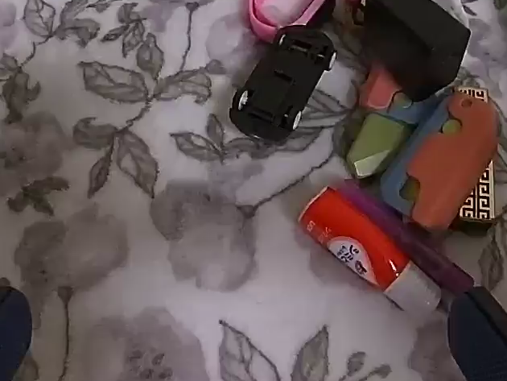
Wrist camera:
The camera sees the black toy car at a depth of 0.247 m.
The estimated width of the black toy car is 0.034 m.
